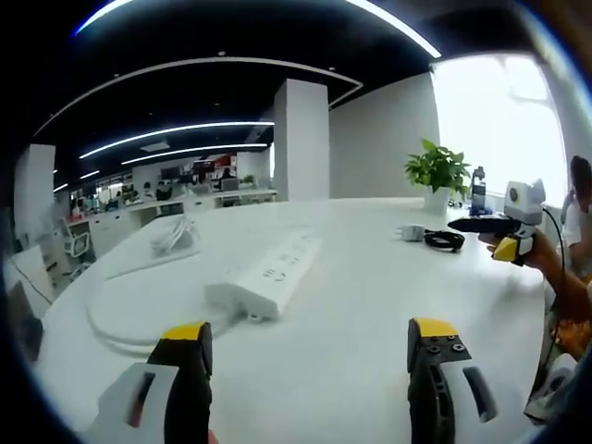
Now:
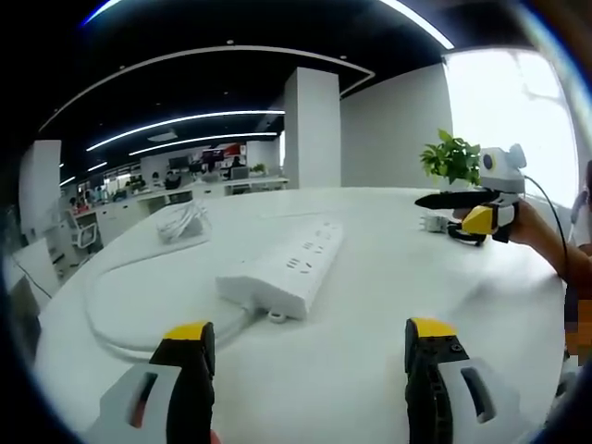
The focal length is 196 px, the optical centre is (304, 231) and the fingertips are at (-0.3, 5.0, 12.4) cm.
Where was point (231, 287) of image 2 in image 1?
[218, 293]
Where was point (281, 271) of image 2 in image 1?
[260, 280]
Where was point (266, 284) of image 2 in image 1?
[247, 291]
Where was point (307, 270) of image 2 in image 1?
[282, 279]
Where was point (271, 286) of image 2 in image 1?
[251, 292]
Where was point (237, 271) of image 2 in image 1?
[223, 280]
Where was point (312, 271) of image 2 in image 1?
[286, 279]
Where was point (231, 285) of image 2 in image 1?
[218, 292]
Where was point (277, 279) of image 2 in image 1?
[256, 286]
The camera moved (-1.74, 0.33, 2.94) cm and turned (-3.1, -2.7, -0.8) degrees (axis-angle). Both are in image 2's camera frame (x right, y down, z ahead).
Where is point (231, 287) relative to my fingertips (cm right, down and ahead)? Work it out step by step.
Same point in image 1: (218, 293)
Lens distortion: small
With the camera's turn undone = (218, 293) rotated by (3.1, 2.7, 0.8) degrees = (229, 279)
Disparity in y = 279 - 287 = -8 px, too small to triangulate
Depth by eye ≈ 16.7 cm
Right of the camera ≈ -6.7 cm
Down from the camera ≈ 5.1 cm
From the fingertips = (right, down, depth) - fingertips = (-6.7, 5.1, 16.7) - (-0.3, 5.0, 12.4) = (-6.4, 0.1, 4.3) cm
Is that point where the fingertips would close? no
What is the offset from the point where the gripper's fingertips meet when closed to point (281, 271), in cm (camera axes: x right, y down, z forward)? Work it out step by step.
Same point in image 1: (260, 280)
Lens distortion: too large to triangulate
Depth by eye ≈ 17.1 cm
Right of the camera = (x - centre x) * depth / focal length = (281 - 304) * 17.1 / 196 = -2.0 cm
Down from the camera = (y - centre y) * depth / focal length = (271 - 231) * 17.1 / 196 = 3.5 cm
From the fingertips = (right, down, depth) - fingertips = (-2.0, 3.5, 17.1) - (-0.3, 5.0, 12.4) = (-1.7, -1.5, 4.7) cm
Is that point where the fingertips would close? no
